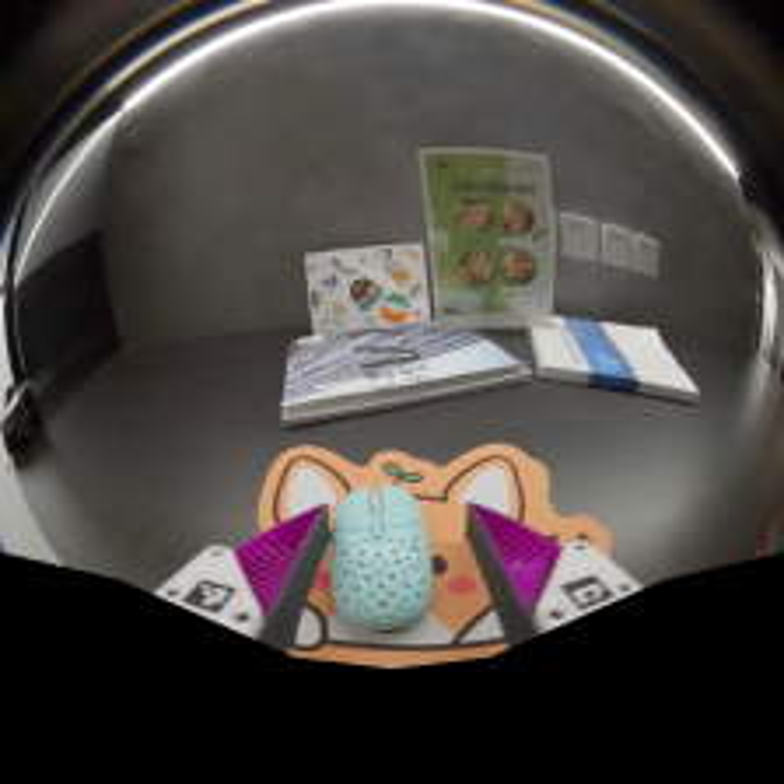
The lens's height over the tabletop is 19.3 centimetres.
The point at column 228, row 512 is 0.0 centimetres above the tabletop.
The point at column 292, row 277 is 10.5 centimetres above the tabletop.
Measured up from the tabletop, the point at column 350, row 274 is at 10.5 centimetres.
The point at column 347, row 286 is 8.5 centimetres above the tabletop.
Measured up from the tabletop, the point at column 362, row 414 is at 0.0 centimetres.
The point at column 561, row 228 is 20.2 centimetres above the tabletop.
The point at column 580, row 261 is 13.8 centimetres above the tabletop.
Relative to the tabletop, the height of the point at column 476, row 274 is 10.6 centimetres.
